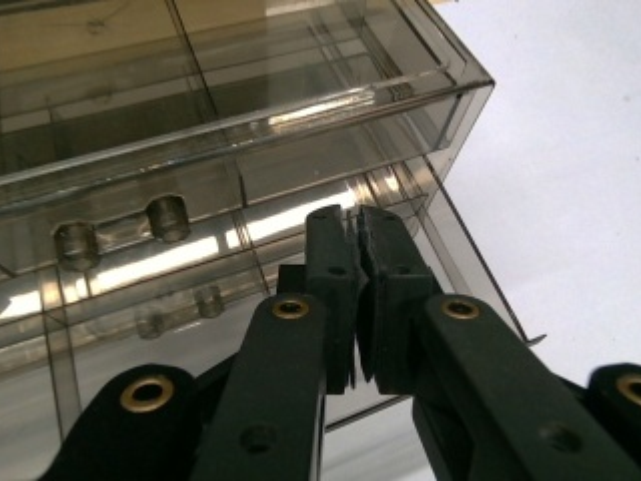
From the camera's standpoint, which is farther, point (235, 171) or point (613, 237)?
point (613, 237)

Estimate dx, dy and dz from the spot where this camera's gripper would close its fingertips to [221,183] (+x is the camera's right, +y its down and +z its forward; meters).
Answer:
(-0.039, -0.019, 0.015)

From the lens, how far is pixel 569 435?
2.01 inches

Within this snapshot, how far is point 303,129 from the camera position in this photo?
122 millimetres

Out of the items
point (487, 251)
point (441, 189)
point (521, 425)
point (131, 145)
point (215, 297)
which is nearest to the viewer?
point (521, 425)

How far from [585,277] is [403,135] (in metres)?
0.14

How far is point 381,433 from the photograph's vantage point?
17.7cm

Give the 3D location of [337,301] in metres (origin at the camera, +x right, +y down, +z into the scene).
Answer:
(0.003, 0.012, 0.084)

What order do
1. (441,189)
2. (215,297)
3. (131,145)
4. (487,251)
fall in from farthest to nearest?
1. (487,251)
2. (215,297)
3. (441,189)
4. (131,145)

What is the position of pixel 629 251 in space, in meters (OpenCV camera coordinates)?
(0.163, 0.006, 0.228)

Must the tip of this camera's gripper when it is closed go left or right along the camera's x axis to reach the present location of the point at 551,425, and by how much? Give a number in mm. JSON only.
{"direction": "right", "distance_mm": 18}

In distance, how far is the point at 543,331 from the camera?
8.01 inches

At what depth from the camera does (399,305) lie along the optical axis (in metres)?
0.08

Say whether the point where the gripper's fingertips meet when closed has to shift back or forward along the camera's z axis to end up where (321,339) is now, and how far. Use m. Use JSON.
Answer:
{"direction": "back", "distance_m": 0.043}

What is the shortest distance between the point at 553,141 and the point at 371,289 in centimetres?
22.7

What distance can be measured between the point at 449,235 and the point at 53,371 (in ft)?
0.55

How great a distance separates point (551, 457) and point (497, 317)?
0.03 meters

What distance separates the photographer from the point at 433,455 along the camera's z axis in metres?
0.07

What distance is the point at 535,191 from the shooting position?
24.1cm

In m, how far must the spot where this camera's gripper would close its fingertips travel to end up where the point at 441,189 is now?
0.07

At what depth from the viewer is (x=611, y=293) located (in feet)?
0.71

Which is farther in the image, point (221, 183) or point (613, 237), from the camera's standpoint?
point (613, 237)

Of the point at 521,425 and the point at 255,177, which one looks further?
the point at 255,177

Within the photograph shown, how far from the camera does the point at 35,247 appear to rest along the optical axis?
0.12m

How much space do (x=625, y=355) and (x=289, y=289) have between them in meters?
0.19

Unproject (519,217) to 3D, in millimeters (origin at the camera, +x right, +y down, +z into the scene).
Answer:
(107, -12, 232)

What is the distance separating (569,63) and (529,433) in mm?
318
